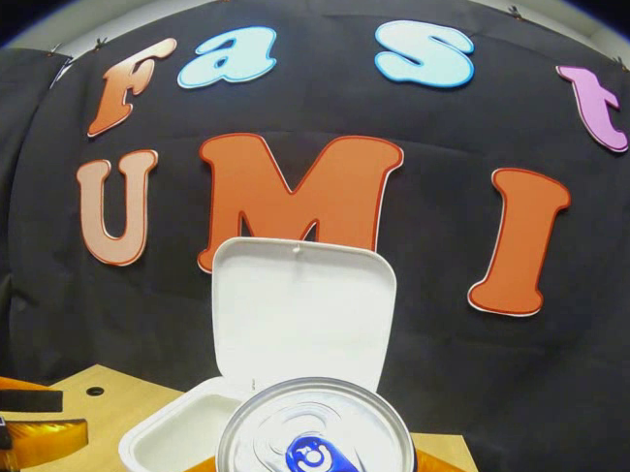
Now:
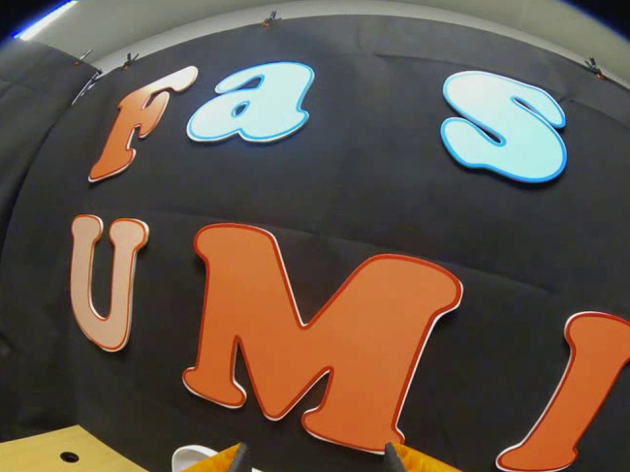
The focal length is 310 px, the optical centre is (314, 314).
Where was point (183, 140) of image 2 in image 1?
[175, 89]
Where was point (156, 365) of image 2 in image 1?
[171, 263]
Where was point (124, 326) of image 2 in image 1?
[141, 235]
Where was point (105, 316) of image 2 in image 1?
[120, 235]
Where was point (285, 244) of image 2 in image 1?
[271, 141]
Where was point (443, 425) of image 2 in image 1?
[414, 265]
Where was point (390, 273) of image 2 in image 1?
[349, 148]
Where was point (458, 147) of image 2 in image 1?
[388, 69]
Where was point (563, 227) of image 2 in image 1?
[475, 112]
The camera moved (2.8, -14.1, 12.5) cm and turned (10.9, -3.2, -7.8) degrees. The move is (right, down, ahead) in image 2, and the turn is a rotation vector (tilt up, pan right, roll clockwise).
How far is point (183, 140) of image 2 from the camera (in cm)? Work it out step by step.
In image 1: (175, 89)
Lens distortion: too large to triangulate
Depth by eye ~ 39.9 cm
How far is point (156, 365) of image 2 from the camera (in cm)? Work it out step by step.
In image 1: (171, 263)
Lens distortion: too large to triangulate
Depth by eye ~ 47.1 cm
